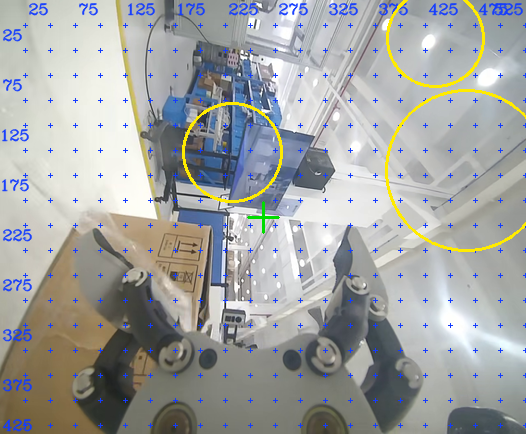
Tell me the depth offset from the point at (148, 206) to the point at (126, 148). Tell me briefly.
About -0.17 m.
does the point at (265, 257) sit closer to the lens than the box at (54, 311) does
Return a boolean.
False
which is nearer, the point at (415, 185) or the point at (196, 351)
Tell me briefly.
Going with the point at (196, 351).
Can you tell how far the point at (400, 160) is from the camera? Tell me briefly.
About 4.44 m from the camera.
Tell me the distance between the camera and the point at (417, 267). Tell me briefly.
About 4.48 m.
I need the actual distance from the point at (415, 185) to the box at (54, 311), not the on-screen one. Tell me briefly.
About 5.66 m apart.
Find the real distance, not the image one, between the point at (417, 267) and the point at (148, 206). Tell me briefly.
About 5.91 m, straight-line.
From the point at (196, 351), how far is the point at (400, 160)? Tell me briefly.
About 5.78 m apart.
